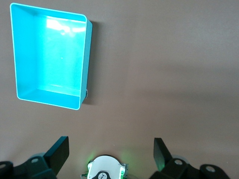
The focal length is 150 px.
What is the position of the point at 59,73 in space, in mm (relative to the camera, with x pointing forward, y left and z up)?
(599, 252, 71)

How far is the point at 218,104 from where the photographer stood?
590 millimetres

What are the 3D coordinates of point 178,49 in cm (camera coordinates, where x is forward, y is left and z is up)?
(53.6, -21.6, 15.4)

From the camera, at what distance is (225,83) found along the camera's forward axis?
0.56m

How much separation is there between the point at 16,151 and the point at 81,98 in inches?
20.73

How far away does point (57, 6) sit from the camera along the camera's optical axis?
0.52 meters

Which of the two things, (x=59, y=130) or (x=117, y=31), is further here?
(x=59, y=130)

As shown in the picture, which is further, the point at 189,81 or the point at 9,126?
the point at 9,126

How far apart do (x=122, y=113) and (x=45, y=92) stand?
341 mm

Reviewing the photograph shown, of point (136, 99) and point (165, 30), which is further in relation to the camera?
point (136, 99)

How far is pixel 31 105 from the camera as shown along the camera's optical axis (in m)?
0.66

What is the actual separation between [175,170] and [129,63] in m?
0.50

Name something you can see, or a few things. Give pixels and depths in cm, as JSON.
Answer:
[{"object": "bin", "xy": [83, 55], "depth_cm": 48.7}]

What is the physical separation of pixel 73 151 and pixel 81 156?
43 millimetres

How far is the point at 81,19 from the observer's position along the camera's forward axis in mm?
493

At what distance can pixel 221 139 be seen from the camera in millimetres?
639

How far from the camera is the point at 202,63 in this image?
54.5cm

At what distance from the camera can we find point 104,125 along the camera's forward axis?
65.9 cm
